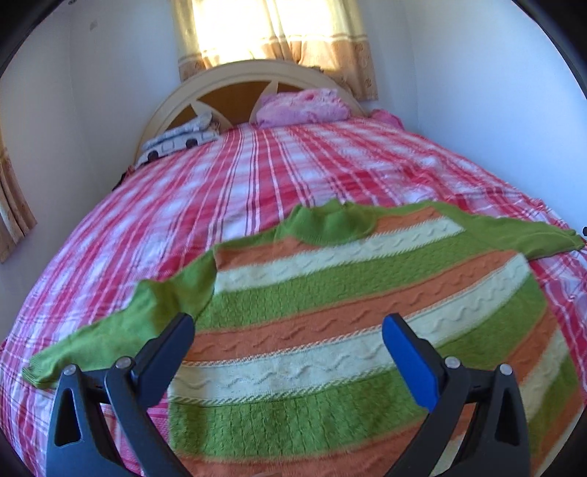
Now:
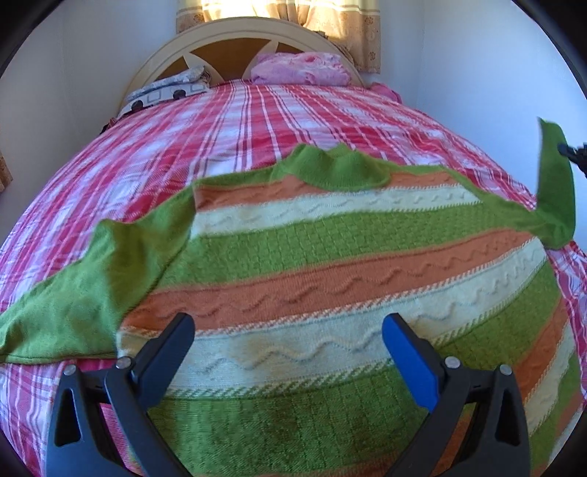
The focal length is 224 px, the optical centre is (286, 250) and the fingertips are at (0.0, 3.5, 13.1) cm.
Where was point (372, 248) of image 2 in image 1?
[349, 294]
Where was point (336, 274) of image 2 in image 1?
[319, 317]
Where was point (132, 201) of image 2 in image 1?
[163, 260]
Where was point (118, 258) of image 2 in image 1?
[160, 310]
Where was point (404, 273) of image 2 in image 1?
[373, 313]
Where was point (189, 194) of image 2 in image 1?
[210, 256]
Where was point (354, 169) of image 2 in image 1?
[340, 225]
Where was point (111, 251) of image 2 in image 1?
[153, 305]
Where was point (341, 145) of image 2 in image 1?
[333, 199]
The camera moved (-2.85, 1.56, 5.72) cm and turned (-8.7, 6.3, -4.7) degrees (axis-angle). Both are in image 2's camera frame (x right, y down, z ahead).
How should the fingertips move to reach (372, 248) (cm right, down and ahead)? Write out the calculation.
In image 1: (349, 294)
Lens distortion: small
Corrected for the turn = (349, 294) rotated by (8.7, -6.3, 4.7) degrees = (320, 263)
Shift in x = 320 - 372 = -52 px
Pixels from centre = 320 - 286 = 34 px
Depth = (focal length * move right - pixels from centre * move ahead) / shift = (224 * (-2.85) - 34 * 5.72) / (-52) = (-638.4 - 194.48) / (-52) = -832.88 / (-52) = 16.0 cm
Right of the camera ≈ 6.5 cm
Down from the camera ≈ -0.1 cm
From the fingertips = (right, down, depth) - fingertips = (6.5, -0.1, 16.0) - (0.0, 3.5, 13.1) = (6.5, -3.6, 2.9) cm
Between the fingers? no
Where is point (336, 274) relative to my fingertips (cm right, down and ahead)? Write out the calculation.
In image 1: (319, 317)
Lens distortion: small
Corrected for the turn = (319, 317) rotated by (8.7, -6.3, 4.7) degrees = (289, 282)
Shift in x = 289 - 336 = -47 px
Pixels from centre = 289 - 286 = 3 px
Depth = (focal length * move right - pixels from centre * move ahead) / shift = (224 * (-2.85) - 3 * 5.72) / (-47) = (-638.4 - 17.16) / (-47) = -655.56 / (-47) = 13.9 cm
Right of the camera = (x - centre x) * depth / focal length = (336 - 286) * 13.9 / 224 = 3.1 cm
Down from the camera = (y - centre y) * depth / focal length = (274 - 250) * 13.9 / 224 = 1.5 cm
From the fingertips = (right, down, depth) - fingertips = (3.1, 1.5, 13.9) - (0.0, 3.5, 13.1) = (3.1, -2.0, 0.8) cm
Between the fingers? maybe
